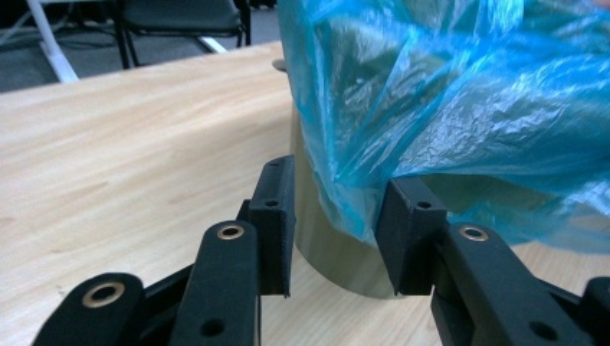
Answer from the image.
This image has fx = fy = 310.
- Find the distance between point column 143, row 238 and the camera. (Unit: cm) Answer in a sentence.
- The camera is 25.9 centimetres from point column 143, row 238.
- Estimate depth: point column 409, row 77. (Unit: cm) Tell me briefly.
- About 9.3 centimetres from the camera.
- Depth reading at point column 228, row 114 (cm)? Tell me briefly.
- Roughly 39.8 centimetres.
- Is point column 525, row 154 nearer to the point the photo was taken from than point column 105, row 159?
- Yes
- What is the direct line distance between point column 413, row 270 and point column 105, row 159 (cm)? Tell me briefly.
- Somewhere around 32.9 centimetres.
